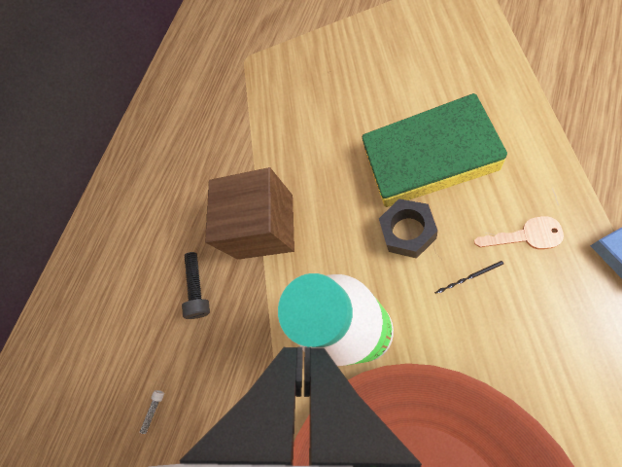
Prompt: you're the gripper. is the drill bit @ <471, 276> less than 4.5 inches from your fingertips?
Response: no

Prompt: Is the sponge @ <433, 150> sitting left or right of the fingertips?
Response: right

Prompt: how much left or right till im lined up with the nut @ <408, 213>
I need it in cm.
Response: 8.0 centimetres to the right

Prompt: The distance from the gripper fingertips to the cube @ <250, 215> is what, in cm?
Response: roughly 14.3 centimetres

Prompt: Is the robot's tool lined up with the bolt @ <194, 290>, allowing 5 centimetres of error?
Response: no

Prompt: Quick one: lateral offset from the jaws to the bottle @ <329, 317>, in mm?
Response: 11 millimetres to the right

